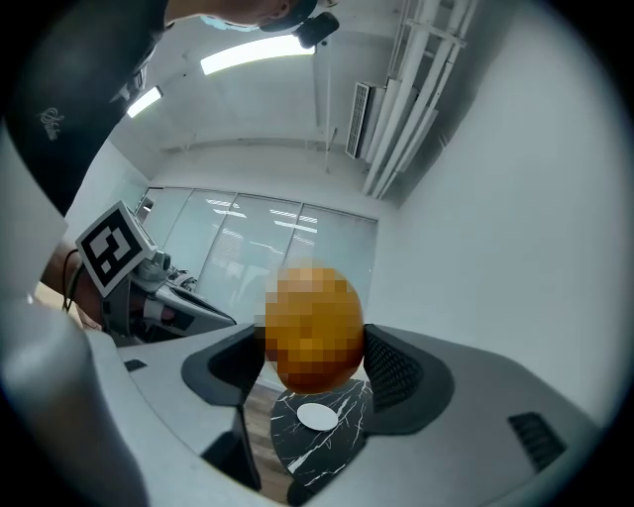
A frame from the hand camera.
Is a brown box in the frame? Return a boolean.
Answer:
False
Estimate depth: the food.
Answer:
About 0.07 metres.
